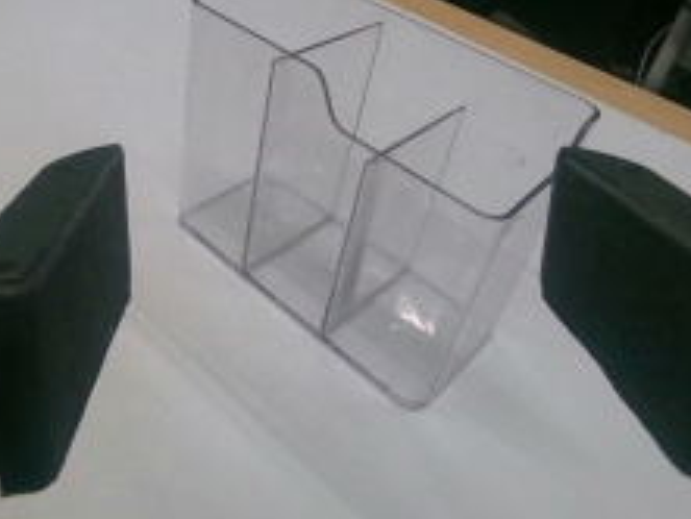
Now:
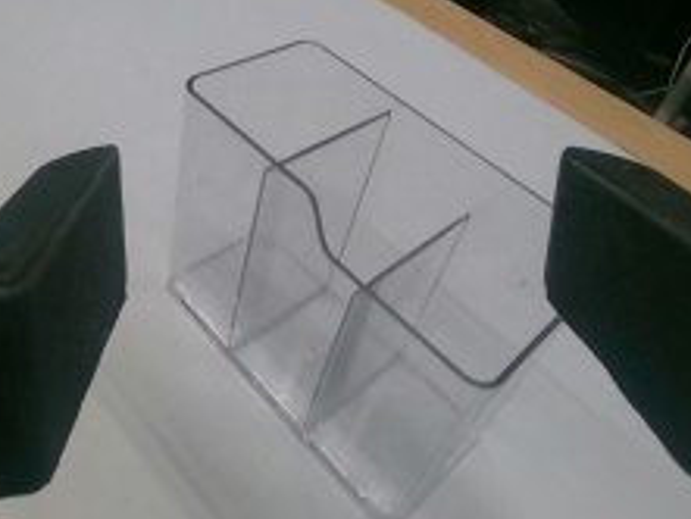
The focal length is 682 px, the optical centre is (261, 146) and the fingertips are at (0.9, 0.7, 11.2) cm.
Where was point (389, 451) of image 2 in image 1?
[407, 347]
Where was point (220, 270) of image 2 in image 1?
[229, 208]
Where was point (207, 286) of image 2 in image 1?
[218, 221]
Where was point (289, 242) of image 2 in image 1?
[300, 130]
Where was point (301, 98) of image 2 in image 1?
[303, 8]
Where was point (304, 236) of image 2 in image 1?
[315, 115]
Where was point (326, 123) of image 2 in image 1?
[329, 26]
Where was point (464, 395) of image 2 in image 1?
[481, 230]
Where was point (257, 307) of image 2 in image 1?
[268, 234]
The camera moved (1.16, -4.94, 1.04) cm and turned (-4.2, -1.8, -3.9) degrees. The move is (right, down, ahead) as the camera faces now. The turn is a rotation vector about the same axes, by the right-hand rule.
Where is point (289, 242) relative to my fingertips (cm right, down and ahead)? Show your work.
Match in image 1: (300, 130)
Lens distortion: small
Without the rotation = (300, 130) rotated by (4.2, 1.8, 3.9) degrees = (324, 83)
Parallax in y = 83 − 242 = -159 px
Pixels from centre = 83 − 146 = -63 px
Depth = (focal length × move down − pixels from centre × move ahead) / parallax = (682 × (-4.94) − (-63) × 1.04) / (-159) = (-3369.08 − (-65.52)) / (-159) = -3303.56 / (-159) = 20.8 cm
Right of the camera = (x − centre x) × depth / focal length = (289 − 261) × 20.8 / 682 = 0.9 cm
Down from the camera = (y − centre y) × depth / focal length = (242 − 146) × 20.8 / 682 = 2.9 cm
Offset = (right, down, depth) − fingertips = (0.9, 2.9, 20.8) − (0.9, 0.7, 11.2) = (0.0, 2.2, 9.6) cm
Is that point where the fingertips would close? no
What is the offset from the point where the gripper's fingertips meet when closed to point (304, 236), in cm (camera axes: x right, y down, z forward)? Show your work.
Match in image 1: (315, 115)
Lens distortion: small
Without the rotation = (315, 115) rotated by (4.2, 1.8, 3.9) degrees = (341, 69)
Parallax in y = 69 − 236 = -167 px
Pixels from centre = 69 − 146 = -77 px
Depth = (focal length × move down − pixels from centre × move ahead) / parallax = (682 × (-4.94) − (-77) × 1.04) / (-167) = (-3369.08 − (-80.08)) / (-167) = -3289 / (-167) = 19.7 cm
Right of the camera = (x − centre x) × depth / focal length = (304 − 261) × 19.7 / 682 = 1.2 cm
Down from the camera = (y − centre y) × depth / focal length = (236 − 146) × 19.7 / 682 = 2.6 cm
Offset = (right, down, depth) − fingertips = (1.2, 2.6, 19.7) − (0.9, 0.7, 11.2) = (0.3, 1.9, 8.5) cm
Is that point where the fingertips would close? no
